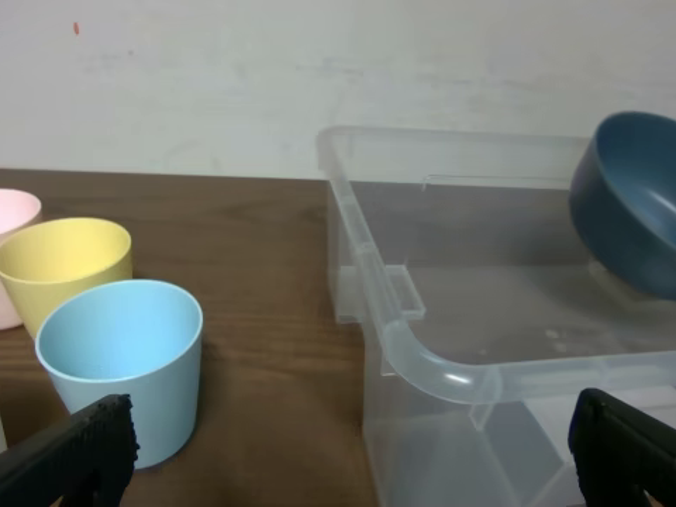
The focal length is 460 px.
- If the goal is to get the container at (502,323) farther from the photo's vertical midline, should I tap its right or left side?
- Left.
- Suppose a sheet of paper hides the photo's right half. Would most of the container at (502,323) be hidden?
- Yes.
